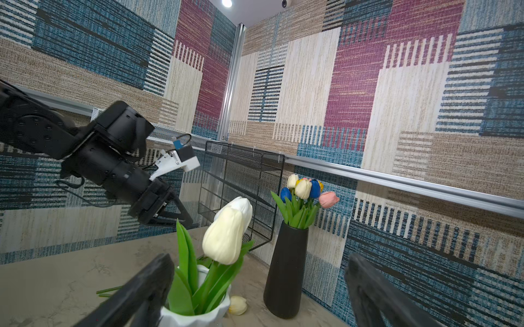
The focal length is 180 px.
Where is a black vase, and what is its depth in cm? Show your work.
Location: (282, 291)
Edges: (270, 267), (303, 272)
Apparent span = sqrt((303 - 270)^2 + (272 - 267)^2) = 33 px
True span: about 8.7 cm
Distance = focal length * true span / apparent span = 180 * 8.7 / 33 = 47.5 cm
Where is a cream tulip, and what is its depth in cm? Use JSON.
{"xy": [292, 179], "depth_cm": 51.4}
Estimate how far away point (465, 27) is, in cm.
41.9
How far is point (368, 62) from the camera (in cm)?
54.1
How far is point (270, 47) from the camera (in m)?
0.794
